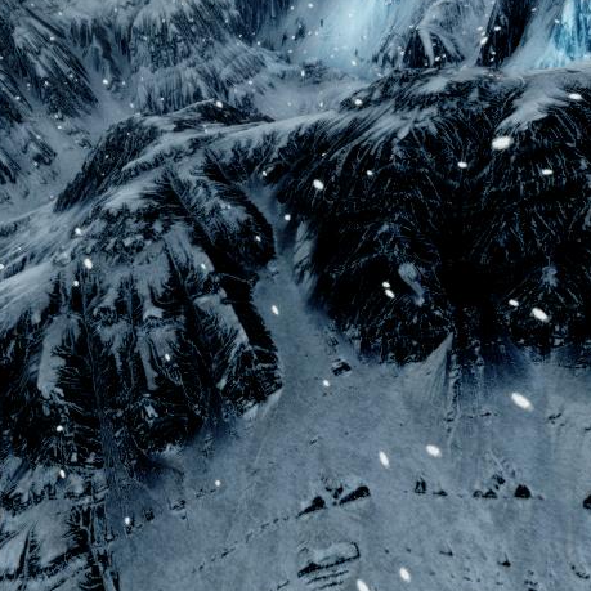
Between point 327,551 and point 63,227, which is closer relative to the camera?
point 327,551

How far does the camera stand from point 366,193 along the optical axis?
479cm

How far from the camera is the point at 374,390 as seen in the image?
3.75 meters

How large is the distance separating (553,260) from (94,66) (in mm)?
20400

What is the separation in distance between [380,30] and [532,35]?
418 inches

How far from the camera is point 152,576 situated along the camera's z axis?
3109mm

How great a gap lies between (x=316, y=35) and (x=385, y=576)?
26374 millimetres

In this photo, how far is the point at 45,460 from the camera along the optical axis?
3.95m

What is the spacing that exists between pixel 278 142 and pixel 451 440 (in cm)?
537

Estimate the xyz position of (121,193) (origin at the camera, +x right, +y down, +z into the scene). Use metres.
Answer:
(-2.88, -1.67, 6.93)

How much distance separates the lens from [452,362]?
3639mm

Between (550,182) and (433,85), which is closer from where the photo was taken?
(550,182)

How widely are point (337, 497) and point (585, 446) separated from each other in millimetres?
1810

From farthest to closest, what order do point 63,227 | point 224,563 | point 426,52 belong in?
point 426,52
point 63,227
point 224,563

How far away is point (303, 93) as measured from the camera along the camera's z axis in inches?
724

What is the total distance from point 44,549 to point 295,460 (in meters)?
2.20

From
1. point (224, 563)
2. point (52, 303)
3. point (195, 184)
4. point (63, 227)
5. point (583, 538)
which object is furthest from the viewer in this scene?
point (63, 227)

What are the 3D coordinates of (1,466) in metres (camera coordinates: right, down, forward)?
(-3.00, 1.75, 4.14)

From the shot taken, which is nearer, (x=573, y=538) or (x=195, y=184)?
(x=573, y=538)

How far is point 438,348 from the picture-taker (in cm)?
378

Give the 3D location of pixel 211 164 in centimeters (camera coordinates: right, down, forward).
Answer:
(-143, -224, 719)

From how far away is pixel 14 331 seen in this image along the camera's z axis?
5.06 meters

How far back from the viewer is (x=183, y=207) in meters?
6.34
